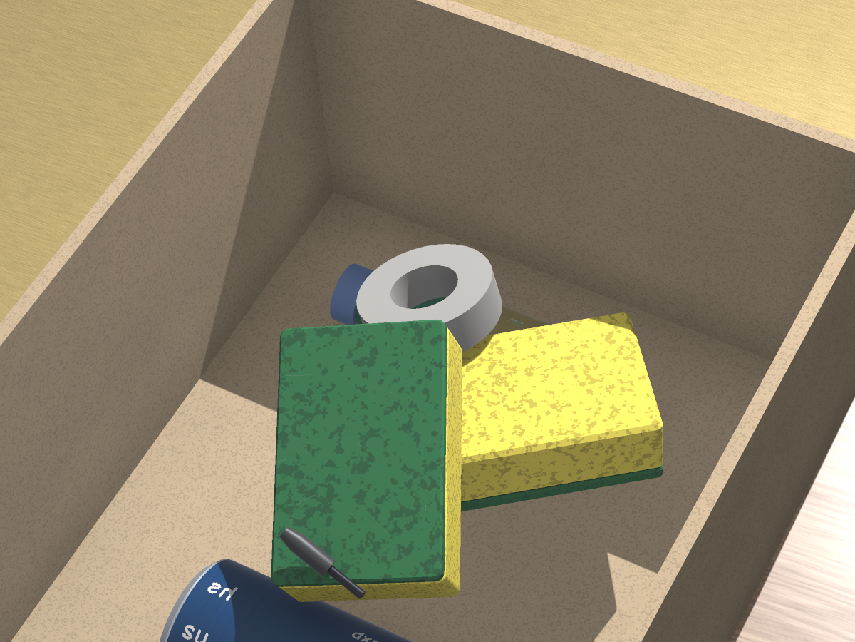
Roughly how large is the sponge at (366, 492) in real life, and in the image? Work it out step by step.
Actual span ≈ 11.7 cm
Edges: (365, 599), (368, 324)
Apparent span = √((368 - 365)² + (599 - 324)²) = 275 px
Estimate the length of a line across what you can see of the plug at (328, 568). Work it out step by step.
Actual span ≈ 4.2 cm
Edges: (283, 532), (362, 595)
Apparent span = √((362 - 283)² + (595 - 532)²) = 101 px
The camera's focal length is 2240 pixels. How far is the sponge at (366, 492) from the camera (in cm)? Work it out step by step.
Depth = focal length · actual span / apparent span = 2240 · 11.7 / 275 = 95.3 cm
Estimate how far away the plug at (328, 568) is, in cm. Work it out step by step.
Depth = focal length · actual span / apparent span = 2240 · 4.2 / 101 = 93.1 cm
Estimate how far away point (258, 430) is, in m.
1.092
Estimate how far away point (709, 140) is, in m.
1.002
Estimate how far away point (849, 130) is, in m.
2.168
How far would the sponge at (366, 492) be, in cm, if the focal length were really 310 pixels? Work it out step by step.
Depth = focal length · actual span / apparent span = 310 · 11.7 / 275 = 13.2 cm
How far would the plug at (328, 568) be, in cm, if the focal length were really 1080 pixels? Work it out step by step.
Depth = focal length · actual span / apparent span = 1080 · 4.2 / 101 = 44.9 cm
